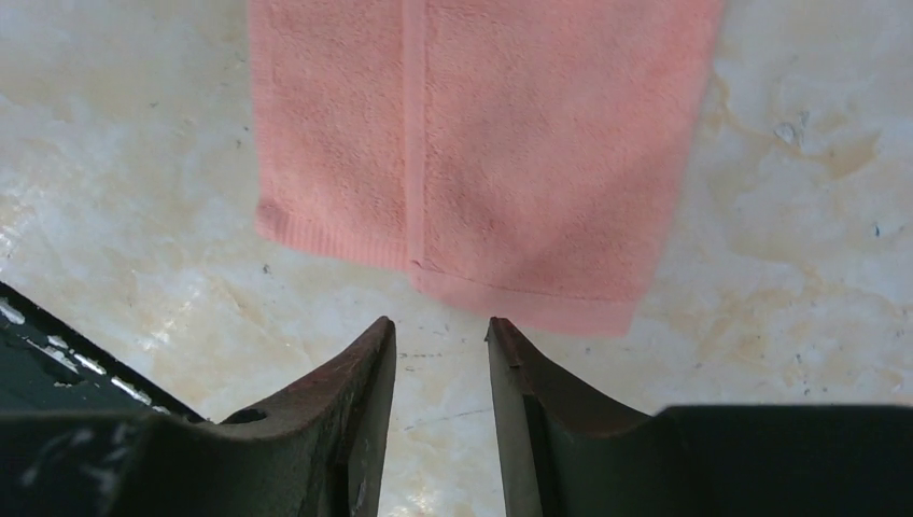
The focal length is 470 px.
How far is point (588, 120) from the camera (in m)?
0.163
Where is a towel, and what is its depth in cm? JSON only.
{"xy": [474, 124], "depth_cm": 16.4}
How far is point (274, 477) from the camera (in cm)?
4.9
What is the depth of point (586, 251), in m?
0.184
